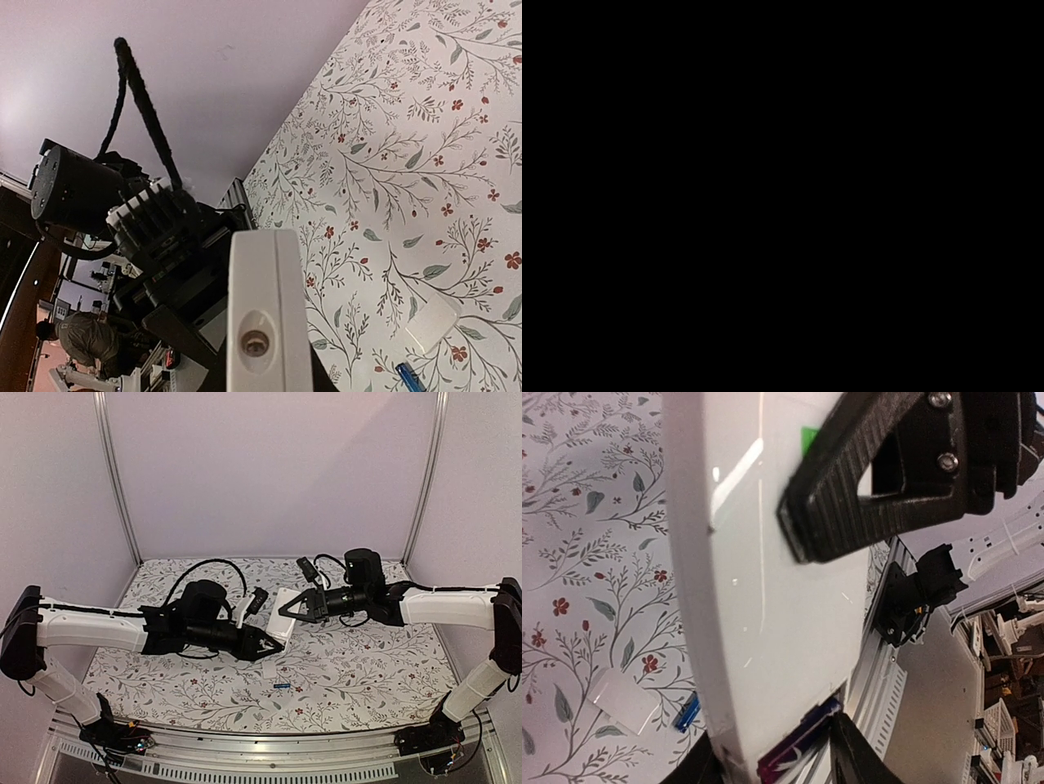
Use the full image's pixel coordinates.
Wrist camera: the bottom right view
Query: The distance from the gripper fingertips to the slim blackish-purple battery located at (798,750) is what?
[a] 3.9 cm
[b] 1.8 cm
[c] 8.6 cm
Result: [b] 1.8 cm
